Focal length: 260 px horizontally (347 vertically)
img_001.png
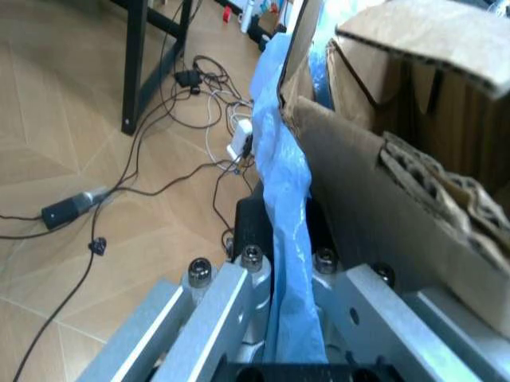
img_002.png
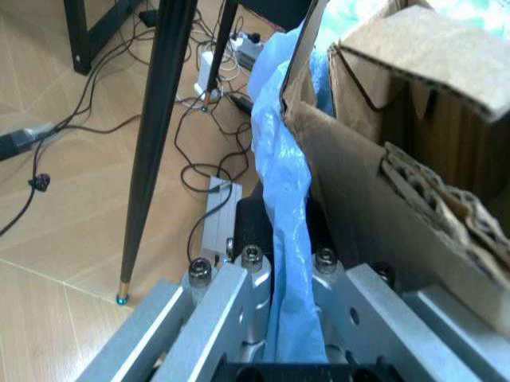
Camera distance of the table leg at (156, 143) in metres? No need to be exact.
0.4 meters or so.
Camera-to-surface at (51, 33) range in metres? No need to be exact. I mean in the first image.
Around 1.3 meters.
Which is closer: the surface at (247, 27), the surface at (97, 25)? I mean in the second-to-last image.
The surface at (97, 25), it seems.
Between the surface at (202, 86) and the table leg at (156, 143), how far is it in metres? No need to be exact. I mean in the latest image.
Somewhere around 0.9 meters.
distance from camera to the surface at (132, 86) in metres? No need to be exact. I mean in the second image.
I'd estimate 1.2 meters.
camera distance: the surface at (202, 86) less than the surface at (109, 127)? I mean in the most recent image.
no
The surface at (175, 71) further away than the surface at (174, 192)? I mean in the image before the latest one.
yes
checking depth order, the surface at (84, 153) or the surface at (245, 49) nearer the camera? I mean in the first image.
The surface at (84, 153) is closer.
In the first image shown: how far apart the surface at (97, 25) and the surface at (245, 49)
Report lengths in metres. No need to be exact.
Estimated: 1.1 meters.
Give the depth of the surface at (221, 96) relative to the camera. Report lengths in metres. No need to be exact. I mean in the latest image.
Maybe 1.3 meters.
